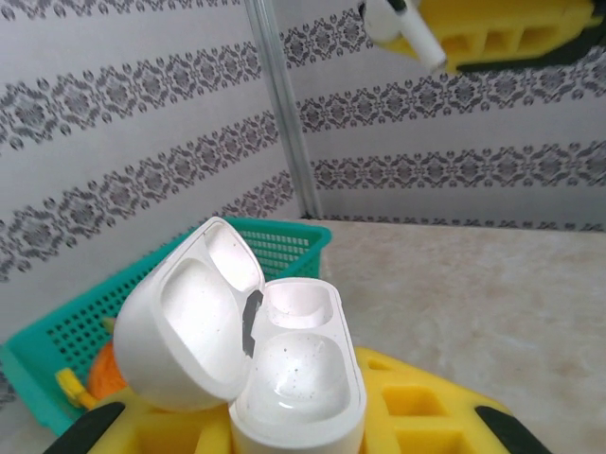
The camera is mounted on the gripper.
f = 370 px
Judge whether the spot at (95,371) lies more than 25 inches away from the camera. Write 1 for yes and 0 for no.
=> 0
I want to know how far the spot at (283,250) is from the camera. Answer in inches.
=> 21.6 inches.
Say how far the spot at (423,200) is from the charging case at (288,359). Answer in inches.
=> 27.9 inches.
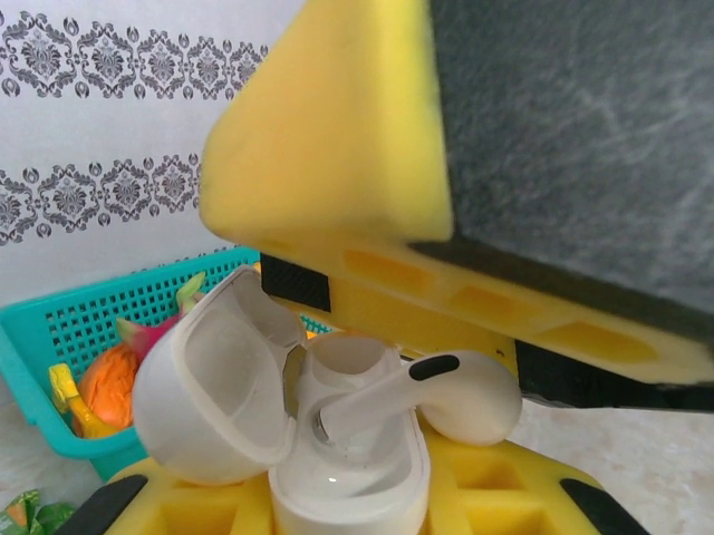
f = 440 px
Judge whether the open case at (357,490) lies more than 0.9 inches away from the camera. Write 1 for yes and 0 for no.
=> 1
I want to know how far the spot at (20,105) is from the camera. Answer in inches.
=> 15.8 inches.
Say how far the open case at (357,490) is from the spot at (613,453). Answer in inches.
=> 18.8 inches.
